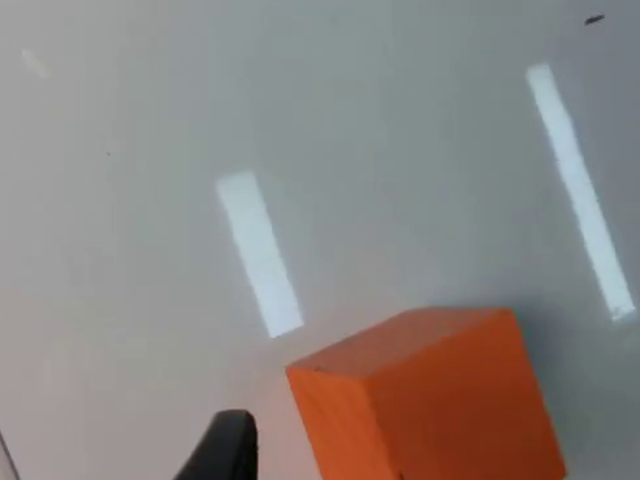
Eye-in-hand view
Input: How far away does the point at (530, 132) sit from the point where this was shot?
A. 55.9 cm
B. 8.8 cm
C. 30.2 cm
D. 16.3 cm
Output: C.
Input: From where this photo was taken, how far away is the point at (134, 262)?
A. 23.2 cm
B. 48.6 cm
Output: A.
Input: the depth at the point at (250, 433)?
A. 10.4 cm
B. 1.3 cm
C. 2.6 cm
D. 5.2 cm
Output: A.
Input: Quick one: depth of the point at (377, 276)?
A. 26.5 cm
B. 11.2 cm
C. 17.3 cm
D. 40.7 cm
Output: A.
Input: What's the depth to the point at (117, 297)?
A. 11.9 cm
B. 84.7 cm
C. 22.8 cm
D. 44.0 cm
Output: C.
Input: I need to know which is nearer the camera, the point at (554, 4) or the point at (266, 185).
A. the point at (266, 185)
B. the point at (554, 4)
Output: A.
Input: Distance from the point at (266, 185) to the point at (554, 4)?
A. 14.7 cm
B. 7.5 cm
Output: A.
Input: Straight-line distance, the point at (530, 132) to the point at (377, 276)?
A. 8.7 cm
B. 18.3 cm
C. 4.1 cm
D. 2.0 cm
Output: A.
